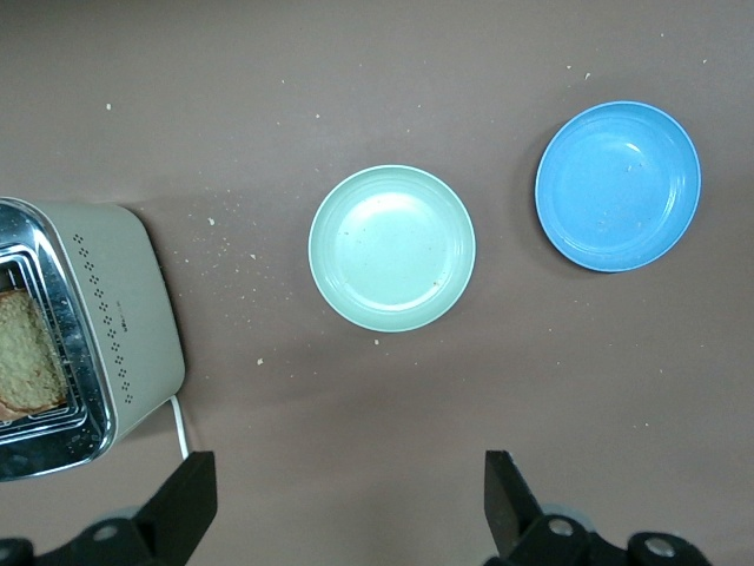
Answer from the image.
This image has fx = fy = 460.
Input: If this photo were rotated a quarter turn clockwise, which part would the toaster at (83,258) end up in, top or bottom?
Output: Top.
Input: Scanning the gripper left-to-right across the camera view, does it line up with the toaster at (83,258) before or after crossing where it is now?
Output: Before.
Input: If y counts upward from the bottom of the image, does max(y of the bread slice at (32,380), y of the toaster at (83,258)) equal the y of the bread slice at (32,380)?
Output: No.
